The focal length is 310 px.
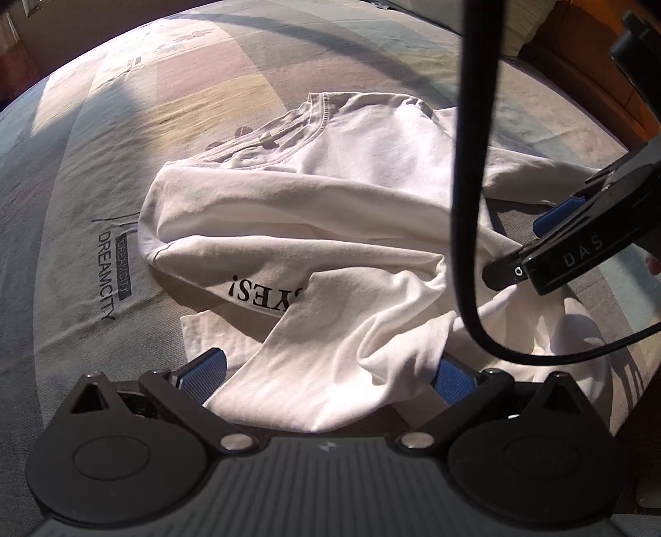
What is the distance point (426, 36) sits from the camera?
0.53 metres

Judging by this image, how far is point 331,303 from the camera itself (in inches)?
6.69

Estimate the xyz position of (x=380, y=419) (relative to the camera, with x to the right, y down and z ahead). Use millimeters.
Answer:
(34, 91, 180)

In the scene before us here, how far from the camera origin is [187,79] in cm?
39.6

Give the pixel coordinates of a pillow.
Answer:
[525, 29]

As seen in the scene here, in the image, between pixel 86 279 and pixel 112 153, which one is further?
pixel 112 153

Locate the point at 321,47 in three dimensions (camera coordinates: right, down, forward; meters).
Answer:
(-0.011, -0.421, 0.446)

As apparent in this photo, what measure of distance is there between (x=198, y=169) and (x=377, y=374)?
8.33 inches

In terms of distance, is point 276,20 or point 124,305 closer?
point 124,305

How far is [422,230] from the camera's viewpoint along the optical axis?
0.19 metres

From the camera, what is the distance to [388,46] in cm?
46.5

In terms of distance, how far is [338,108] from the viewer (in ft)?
1.10

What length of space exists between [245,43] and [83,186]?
1.399ft

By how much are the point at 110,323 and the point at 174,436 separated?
0.707 feet

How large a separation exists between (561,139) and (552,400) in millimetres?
512

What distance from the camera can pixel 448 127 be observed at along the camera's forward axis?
1.082ft

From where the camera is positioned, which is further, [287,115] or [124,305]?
[287,115]

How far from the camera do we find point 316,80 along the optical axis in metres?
0.38
